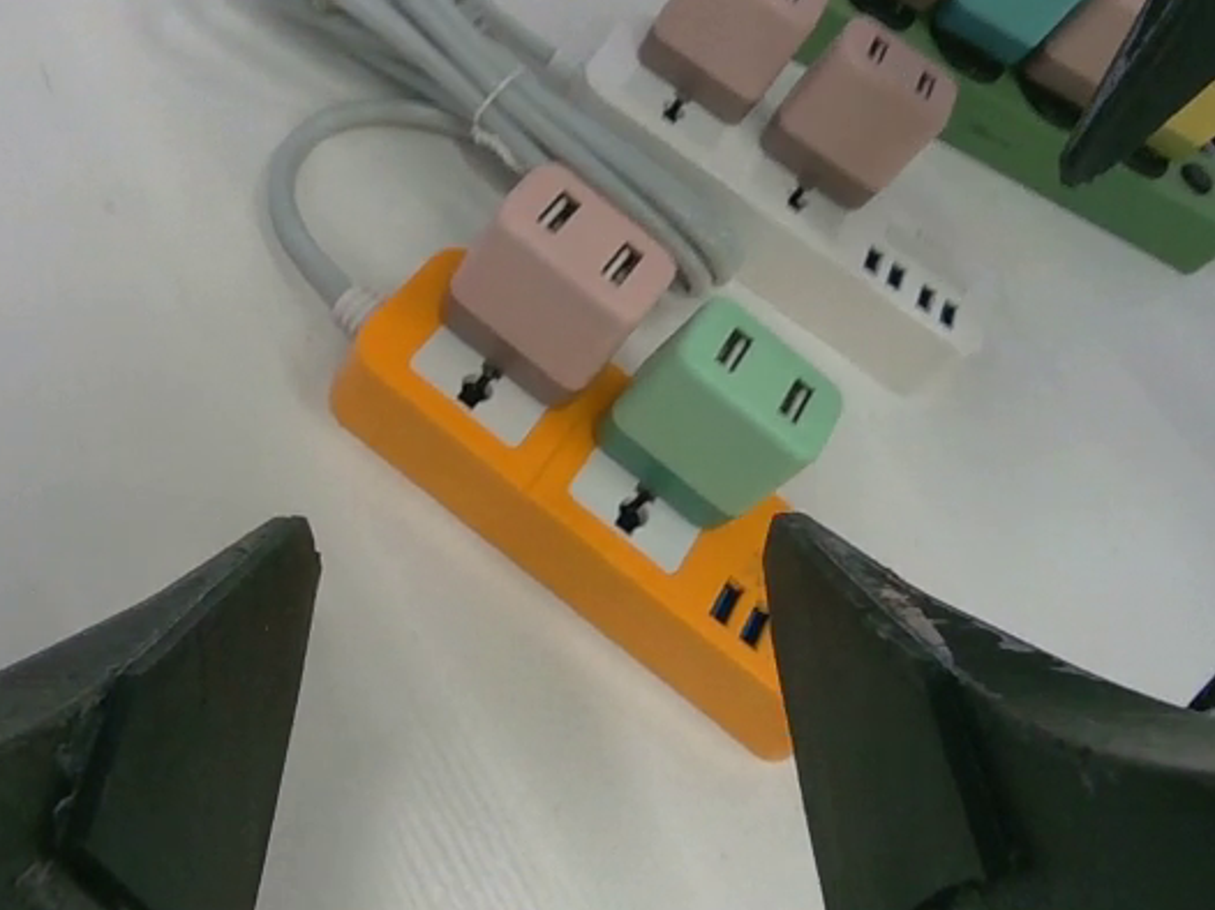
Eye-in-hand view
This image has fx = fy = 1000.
- Would the white power strip seen at (x=851, y=276) be right of centre in a horizontally flipped copy of this image?
[A] yes
[B] no
- [B]
- Suppose we store range-from-camera for the white power strip seen at (x=851, y=276) and the green plug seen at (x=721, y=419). Which gets the maximum of the two ranges, the white power strip seen at (x=851, y=276) or the green plug?
[A] the white power strip
[B] the green plug
- [A]
- Rotate this image 180 degrees: would the orange plastic power strip seen at (x=682, y=617) then appear higher than the green plug?
[A] no
[B] yes
- [B]
- If a flash went off at the camera, which object would its light reach first, the green plug or the white power strip seen at (x=851, y=276)?
[A] the green plug
[B] the white power strip
- [A]
